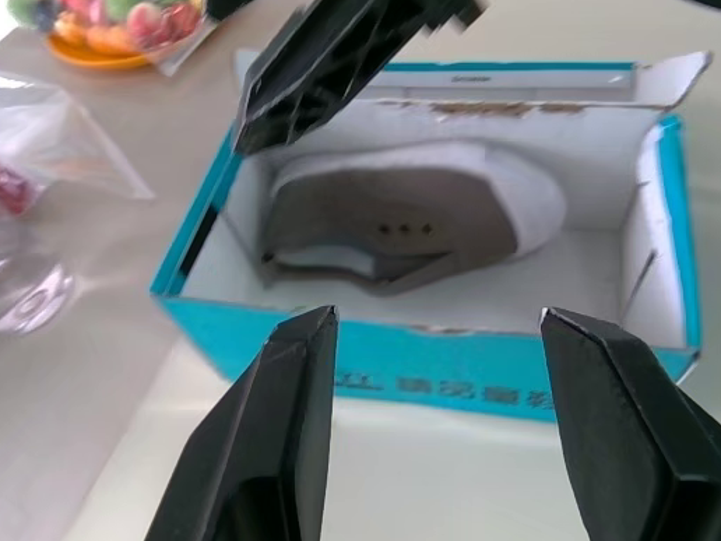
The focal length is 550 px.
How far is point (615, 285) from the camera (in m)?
0.280
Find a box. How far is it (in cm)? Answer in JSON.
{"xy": [456, 343], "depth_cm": 19.8}
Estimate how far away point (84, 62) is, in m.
0.429
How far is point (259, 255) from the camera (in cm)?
29.9
